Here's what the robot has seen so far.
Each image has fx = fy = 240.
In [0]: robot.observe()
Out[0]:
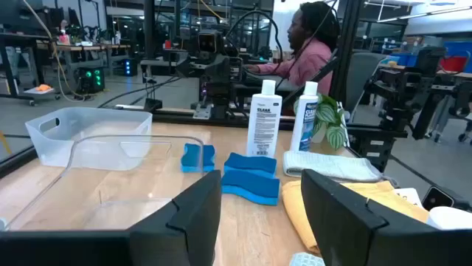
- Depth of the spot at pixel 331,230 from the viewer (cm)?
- 7.8 cm
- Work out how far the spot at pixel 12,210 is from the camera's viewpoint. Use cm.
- 33.1 cm
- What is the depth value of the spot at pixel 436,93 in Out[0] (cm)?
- 63.3 cm
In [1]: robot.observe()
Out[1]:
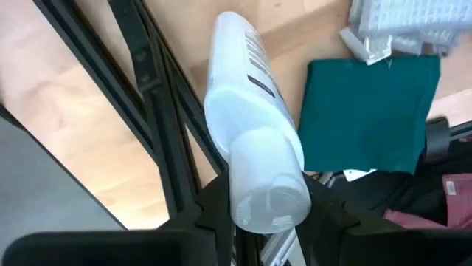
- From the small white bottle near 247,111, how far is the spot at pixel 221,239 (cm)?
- 5.4 cm
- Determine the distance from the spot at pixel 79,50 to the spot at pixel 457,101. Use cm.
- 39.4 cm
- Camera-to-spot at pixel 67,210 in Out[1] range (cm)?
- 121.2 cm
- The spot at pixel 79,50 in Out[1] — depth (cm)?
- 21.8 cm
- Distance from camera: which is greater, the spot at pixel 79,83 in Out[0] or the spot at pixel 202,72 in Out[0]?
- the spot at pixel 79,83 in Out[0]
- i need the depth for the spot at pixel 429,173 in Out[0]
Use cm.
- 230.8 cm
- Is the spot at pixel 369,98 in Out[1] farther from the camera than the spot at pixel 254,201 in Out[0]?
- no
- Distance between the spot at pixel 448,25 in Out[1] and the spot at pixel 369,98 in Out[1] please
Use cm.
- 8.5 cm
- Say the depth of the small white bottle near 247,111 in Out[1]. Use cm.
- 10.3 cm
